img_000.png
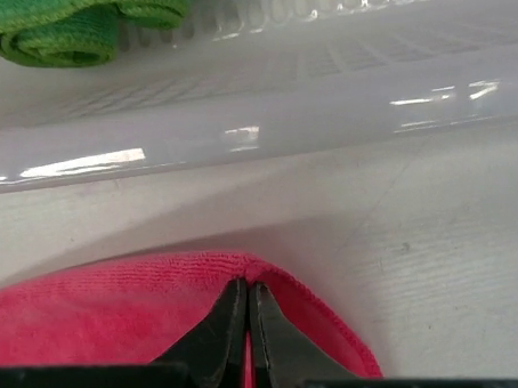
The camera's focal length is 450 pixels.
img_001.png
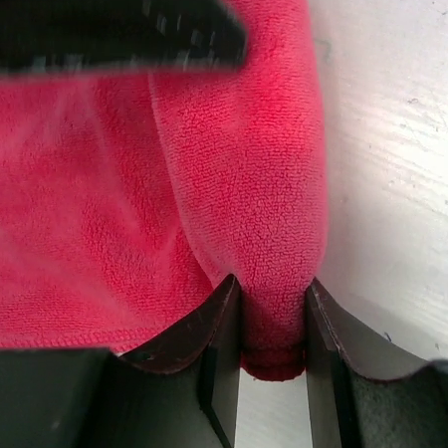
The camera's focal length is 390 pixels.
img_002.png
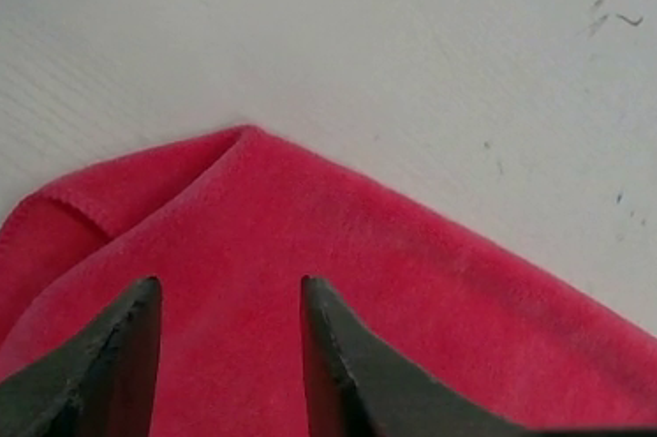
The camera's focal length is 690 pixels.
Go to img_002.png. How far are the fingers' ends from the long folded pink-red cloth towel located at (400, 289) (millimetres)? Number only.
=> 154
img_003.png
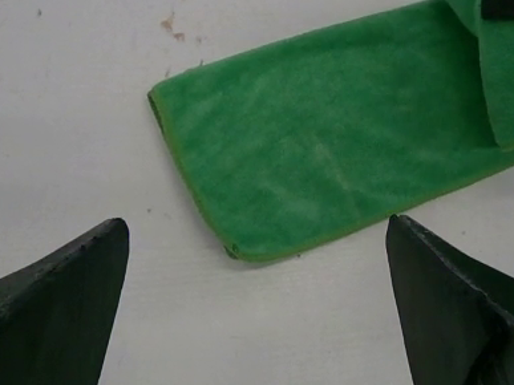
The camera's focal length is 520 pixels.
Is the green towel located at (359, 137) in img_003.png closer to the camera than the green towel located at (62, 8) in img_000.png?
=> no
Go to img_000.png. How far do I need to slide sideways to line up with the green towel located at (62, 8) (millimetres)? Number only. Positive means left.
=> 55
